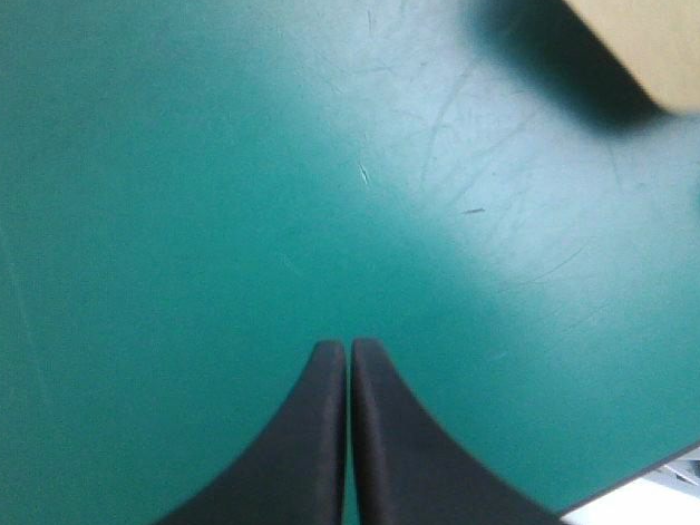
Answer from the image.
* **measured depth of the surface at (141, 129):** 255 millimetres
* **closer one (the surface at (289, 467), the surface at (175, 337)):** the surface at (289, 467)
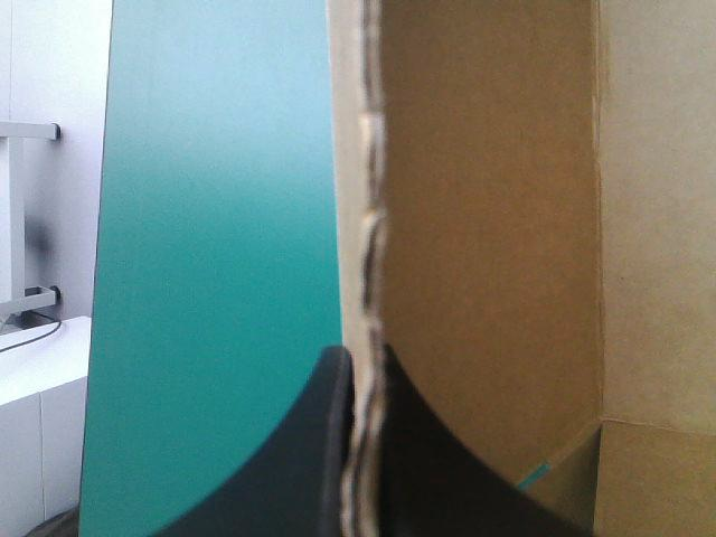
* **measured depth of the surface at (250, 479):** 70 millimetres
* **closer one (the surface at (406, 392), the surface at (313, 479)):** the surface at (313, 479)
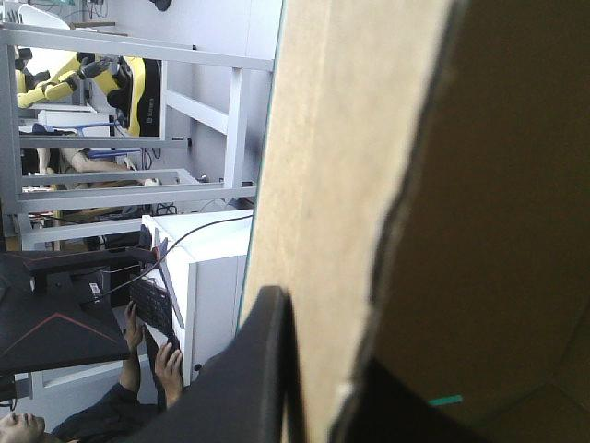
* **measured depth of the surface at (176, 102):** 2630 millimetres
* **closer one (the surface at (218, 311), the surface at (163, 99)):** the surface at (218, 311)
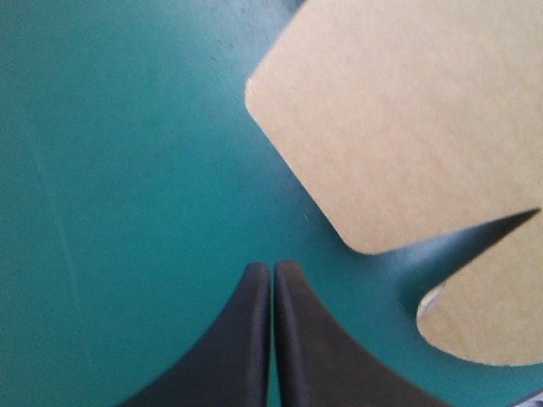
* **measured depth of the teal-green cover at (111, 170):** 307 millimetres
